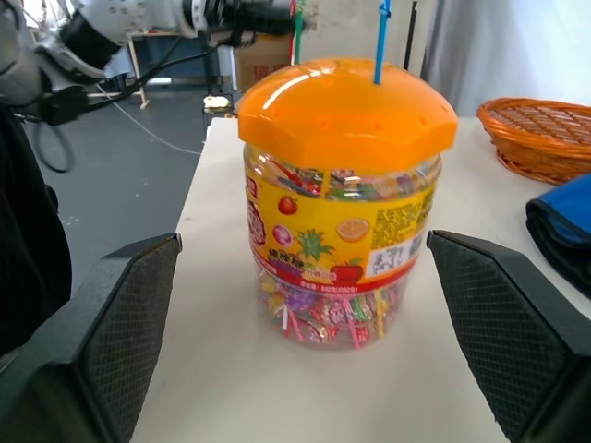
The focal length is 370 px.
the jar maximum length - 21 centimeters.
the jar - width - 12 centimeters.
